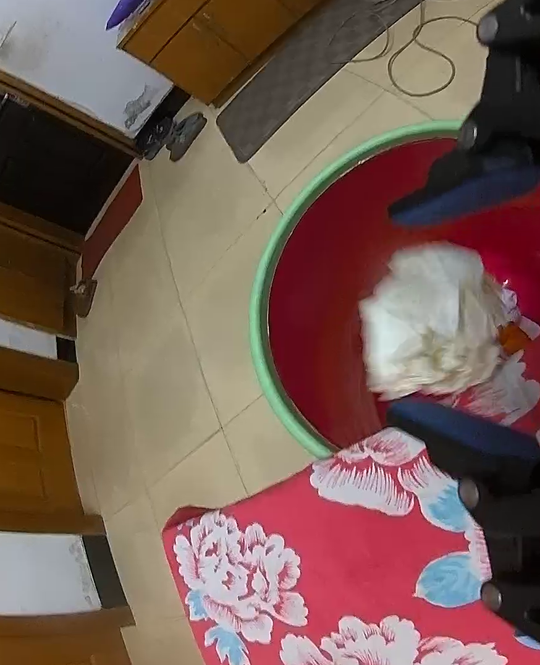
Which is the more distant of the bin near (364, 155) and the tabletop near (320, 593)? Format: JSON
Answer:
{"result": "bin"}
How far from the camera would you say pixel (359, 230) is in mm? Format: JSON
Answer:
{"result_mm": 316}
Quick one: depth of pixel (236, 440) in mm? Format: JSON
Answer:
{"result_mm": 1034}
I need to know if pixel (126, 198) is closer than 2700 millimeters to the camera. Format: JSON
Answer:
{"result": true}
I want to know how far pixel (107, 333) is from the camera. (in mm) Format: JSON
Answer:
{"result_mm": 1780}
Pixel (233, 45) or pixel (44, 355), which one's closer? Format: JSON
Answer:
{"result": "pixel (233, 45)"}
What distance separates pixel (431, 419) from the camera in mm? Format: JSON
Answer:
{"result_mm": 95}
